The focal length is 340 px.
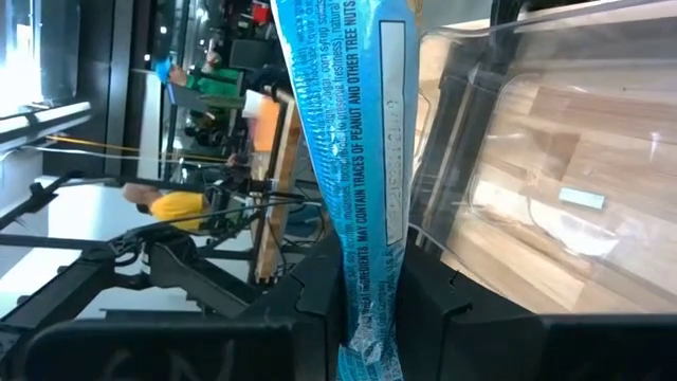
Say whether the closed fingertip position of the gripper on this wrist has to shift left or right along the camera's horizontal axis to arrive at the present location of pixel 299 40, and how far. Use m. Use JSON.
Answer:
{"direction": "left", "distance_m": 0.018}

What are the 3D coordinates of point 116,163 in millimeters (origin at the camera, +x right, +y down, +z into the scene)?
(-2753, -295, 4299)

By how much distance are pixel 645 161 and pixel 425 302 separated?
0.239 meters

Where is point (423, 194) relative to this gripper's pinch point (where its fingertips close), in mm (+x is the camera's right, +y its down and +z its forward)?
(97, -10, 313)

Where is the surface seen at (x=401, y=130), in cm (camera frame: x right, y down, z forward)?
(1.3, -1.2, 7.0)

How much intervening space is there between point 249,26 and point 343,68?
4911mm

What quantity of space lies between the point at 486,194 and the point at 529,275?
0.089 metres

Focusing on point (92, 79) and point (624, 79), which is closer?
point (624, 79)

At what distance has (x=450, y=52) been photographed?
40.0 centimetres

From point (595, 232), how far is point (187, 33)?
5047mm

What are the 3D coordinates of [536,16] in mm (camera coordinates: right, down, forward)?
(175, -148, 297)

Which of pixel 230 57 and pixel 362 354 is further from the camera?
pixel 230 57

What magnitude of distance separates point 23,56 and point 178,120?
1.547m

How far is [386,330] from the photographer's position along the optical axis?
0.274 feet

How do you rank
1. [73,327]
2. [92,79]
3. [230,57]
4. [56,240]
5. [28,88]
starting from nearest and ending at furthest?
1. [73,327]
2. [56,240]
3. [28,88]
4. [92,79]
5. [230,57]

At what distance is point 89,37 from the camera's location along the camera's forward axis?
154.59 inches

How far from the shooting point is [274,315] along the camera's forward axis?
57 mm

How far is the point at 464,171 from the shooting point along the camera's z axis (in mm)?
372

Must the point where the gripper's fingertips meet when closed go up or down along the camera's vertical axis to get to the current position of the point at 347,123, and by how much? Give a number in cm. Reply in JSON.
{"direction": "up", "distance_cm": 3.1}

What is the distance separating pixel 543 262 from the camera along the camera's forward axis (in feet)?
0.913

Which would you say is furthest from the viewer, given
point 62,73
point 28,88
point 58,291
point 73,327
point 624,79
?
point 62,73

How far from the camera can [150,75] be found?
4318mm

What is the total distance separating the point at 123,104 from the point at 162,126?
19.64 inches

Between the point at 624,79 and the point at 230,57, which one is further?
the point at 230,57

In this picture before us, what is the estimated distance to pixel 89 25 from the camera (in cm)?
390.4

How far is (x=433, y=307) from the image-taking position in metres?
0.066

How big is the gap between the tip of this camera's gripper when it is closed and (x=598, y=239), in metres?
0.219
